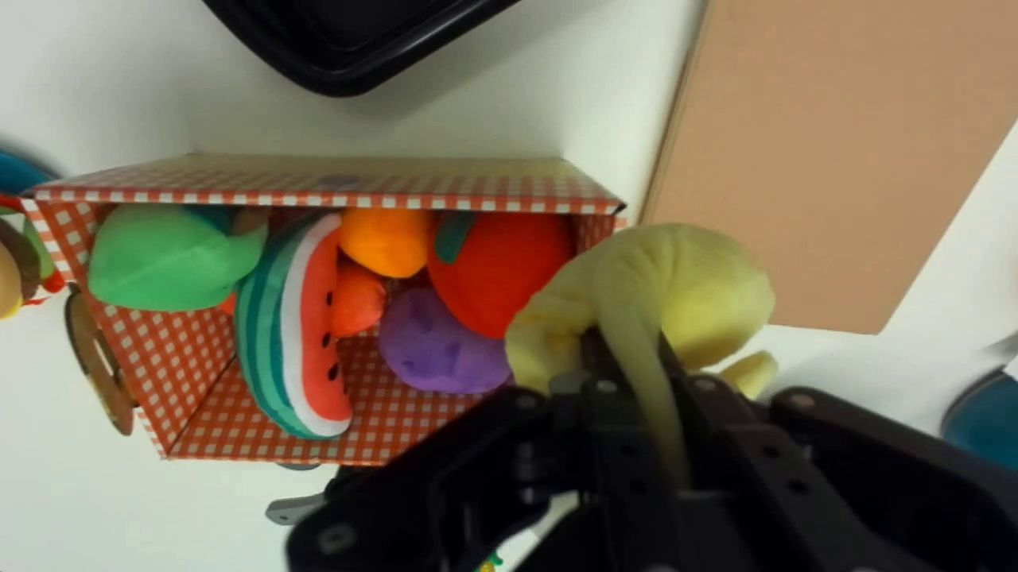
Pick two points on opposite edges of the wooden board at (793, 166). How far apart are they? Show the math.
True span ≈ 17.4 cm
Endpoints: (658, 166), (985, 166)
Apparent span = 985 − 658 = 327 px
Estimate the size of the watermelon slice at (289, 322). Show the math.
True span ≈ 11.8 cm
Endpoints: (284, 230), (297, 436)
Apparent span = √((297 − 284)² + (436 − 230)²) = 206 px
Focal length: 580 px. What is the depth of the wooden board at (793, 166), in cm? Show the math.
Depth = focal length × true span ÷ apparent span = 580 × 17.4 ÷ 327 = 30.9 cm
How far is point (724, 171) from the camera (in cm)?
32.5
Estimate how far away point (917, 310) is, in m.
0.390
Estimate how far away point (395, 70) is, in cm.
29.0
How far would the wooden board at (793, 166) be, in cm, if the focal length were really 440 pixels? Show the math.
Depth = focal length × true span ÷ apparent span = 440 × 17.4 ÷ 327 = 23.4 cm
